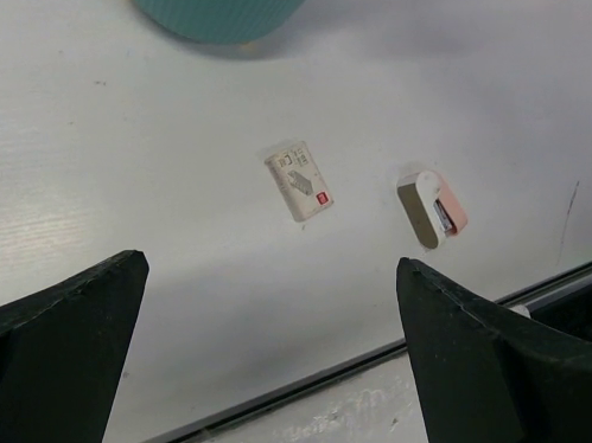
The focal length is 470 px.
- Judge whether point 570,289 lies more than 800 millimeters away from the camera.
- No
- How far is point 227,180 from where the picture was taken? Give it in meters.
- 0.340 meters
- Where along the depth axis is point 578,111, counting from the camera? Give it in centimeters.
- 51.3 centimeters
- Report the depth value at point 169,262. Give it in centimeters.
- 31.8 centimeters
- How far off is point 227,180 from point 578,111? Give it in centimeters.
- 41.1 centimeters
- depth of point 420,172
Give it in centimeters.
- 41.3 centimeters
